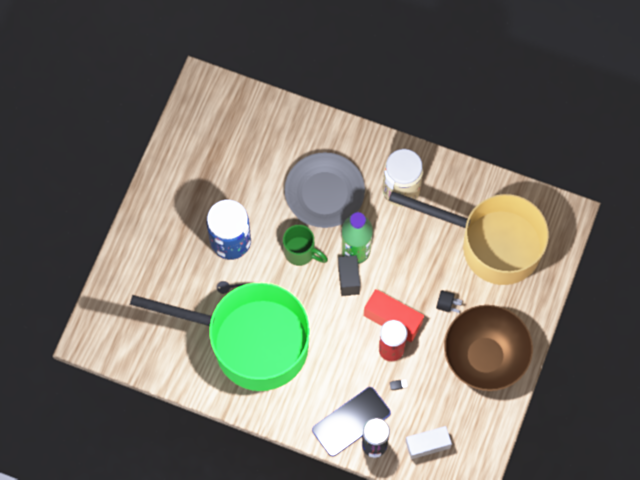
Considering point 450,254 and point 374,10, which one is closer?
point 450,254

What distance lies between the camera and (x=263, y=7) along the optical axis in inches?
180.90

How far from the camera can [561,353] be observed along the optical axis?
4.29 metres

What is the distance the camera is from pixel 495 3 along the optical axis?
4.60m

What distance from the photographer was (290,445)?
11.252 feet

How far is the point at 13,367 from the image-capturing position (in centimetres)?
427.6

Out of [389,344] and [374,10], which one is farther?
[374,10]

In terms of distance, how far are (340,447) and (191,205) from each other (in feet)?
2.00

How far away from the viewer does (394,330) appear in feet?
11.05

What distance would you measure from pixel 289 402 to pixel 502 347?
1.486ft

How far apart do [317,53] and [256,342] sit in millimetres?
1281

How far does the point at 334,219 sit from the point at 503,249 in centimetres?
36.1

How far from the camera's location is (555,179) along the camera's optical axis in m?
4.43

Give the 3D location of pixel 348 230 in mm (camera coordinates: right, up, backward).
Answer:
(57, 19, -3409)

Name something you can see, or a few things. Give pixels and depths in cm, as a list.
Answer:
- jar (402,174): 345.9 cm
- pot (252,334): 350.0 cm

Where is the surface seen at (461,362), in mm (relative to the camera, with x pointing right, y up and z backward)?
(290, -251, -3473)

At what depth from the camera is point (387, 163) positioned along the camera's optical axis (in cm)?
346.7

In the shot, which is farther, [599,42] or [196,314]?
[599,42]
